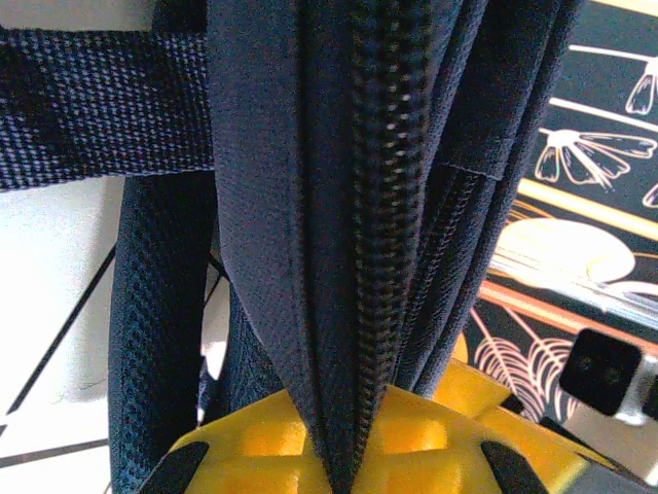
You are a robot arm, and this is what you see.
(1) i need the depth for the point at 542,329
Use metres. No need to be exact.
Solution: 0.88
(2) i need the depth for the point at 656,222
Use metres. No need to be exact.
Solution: 0.64
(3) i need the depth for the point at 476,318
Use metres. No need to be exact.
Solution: 0.89
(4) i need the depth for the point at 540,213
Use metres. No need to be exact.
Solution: 0.74
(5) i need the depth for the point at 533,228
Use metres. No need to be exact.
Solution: 0.79
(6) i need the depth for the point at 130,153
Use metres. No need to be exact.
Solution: 0.10
